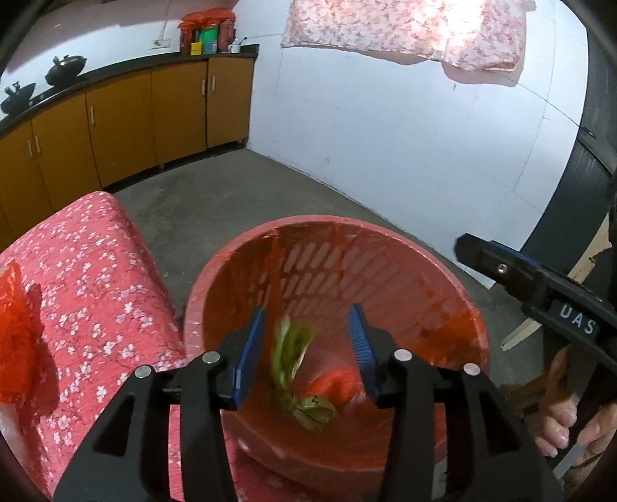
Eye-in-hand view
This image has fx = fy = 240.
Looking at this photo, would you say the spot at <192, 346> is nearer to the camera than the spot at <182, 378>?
No

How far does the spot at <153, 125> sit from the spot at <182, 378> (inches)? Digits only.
62

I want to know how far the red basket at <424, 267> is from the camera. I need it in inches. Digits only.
10

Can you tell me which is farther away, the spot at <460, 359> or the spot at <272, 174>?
spot at <272, 174>

